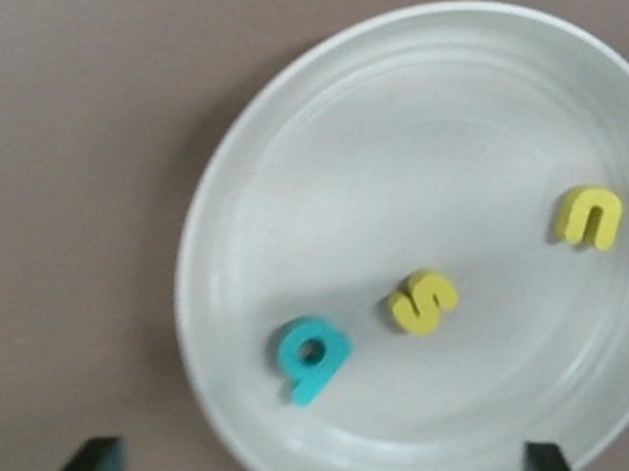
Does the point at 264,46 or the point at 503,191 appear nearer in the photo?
the point at 264,46

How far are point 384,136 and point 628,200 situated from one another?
0.104 meters

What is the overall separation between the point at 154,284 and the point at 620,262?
0.602 ft

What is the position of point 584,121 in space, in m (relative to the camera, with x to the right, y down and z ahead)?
(0.103, -0.043, 0.261)

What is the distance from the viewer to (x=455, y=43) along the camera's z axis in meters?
0.243

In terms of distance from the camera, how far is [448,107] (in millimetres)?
256

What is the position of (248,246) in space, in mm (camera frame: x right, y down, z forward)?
(-23, 4, 255)

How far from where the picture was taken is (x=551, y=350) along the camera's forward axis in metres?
0.291

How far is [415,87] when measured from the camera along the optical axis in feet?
0.822

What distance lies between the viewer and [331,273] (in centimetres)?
26.7

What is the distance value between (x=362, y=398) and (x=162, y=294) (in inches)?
3.46

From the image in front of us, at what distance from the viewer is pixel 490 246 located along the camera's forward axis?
0.905 ft

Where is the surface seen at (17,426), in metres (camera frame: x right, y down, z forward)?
(-0.106, 0.069, 0.268)

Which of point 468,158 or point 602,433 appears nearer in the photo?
point 468,158

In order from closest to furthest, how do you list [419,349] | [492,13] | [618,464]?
[492,13] < [419,349] < [618,464]

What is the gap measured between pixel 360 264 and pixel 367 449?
77 millimetres

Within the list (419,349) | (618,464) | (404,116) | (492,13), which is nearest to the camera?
(492,13)

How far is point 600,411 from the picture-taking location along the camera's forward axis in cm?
29.0

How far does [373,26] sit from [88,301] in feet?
0.454

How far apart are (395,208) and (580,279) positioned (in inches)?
3.39

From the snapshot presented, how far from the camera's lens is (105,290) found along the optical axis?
26.0 centimetres

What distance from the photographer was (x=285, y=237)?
0.853ft

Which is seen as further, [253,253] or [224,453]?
[224,453]
